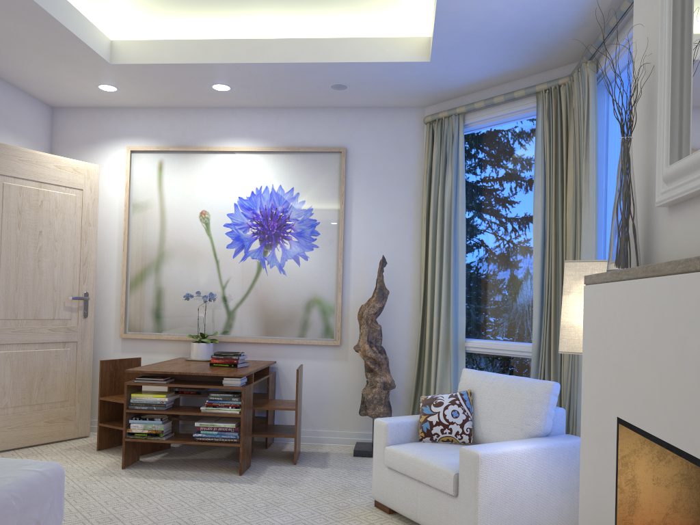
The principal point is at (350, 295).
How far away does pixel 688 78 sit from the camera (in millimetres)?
1320

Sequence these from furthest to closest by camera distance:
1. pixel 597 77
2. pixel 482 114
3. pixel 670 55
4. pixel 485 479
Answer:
pixel 482 114
pixel 597 77
pixel 485 479
pixel 670 55

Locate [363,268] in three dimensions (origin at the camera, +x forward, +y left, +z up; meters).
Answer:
(4.47, -0.10, 0.20)

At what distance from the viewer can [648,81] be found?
1568 mm

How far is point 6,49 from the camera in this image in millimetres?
3620

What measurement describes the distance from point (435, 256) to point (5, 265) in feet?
9.44

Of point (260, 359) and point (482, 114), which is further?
point (260, 359)

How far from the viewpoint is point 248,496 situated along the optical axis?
10.5ft

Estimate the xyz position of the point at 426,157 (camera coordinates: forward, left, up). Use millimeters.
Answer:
(4355, -553, 989)

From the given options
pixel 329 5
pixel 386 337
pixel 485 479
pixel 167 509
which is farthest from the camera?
pixel 386 337

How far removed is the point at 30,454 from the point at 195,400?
113 cm

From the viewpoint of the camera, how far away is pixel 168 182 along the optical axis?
4.60m

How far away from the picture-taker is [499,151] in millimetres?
4043

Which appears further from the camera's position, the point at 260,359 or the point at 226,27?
the point at 260,359

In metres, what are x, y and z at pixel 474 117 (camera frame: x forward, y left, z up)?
(4.10, -0.84, 1.20)

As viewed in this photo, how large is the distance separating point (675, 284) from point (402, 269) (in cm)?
330

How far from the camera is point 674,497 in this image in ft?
4.69

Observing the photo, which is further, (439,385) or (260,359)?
(260,359)

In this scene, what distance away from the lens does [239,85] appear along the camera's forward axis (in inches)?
162

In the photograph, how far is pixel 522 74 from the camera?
148 inches

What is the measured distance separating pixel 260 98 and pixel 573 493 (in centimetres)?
328

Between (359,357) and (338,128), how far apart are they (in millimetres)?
1702

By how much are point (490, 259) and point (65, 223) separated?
9.80ft
